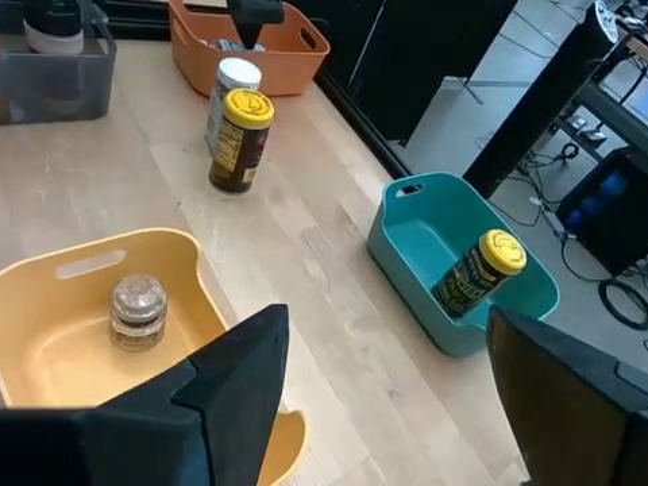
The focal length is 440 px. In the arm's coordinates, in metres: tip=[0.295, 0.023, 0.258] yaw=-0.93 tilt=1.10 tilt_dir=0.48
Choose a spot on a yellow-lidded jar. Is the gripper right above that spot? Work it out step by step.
Yellow-lidded jar: at (479, 272)
Spot straight below the gripper: below the picture
Offset right in the picture ≈ 0.190 m
Offset up in the picture ≈ 0.210 m
Picture right, in the arm's axes = (cos(yaw), sin(yaw)) = (cos(-0.93), sin(-0.93)) = (0.598, -0.802)
Picture up, in the arm's axes = (-sin(yaw), cos(yaw)) = (0.802, 0.598)
Move = offset right · picture right + offset up · picture up = 0.190 · (0.598, -0.802) + 0.210 · (0.802, 0.598) = (0.282, -0.027) m
Target = tip + move = (0.295, 0.023) + (0.282, -0.027) = (0.577, -0.004) m
Length of the move = √(0.282² + (-0.027)²) = 0.283 m
Lined up (within 0.02 m)? 0.283 ≥ 0.02, so no
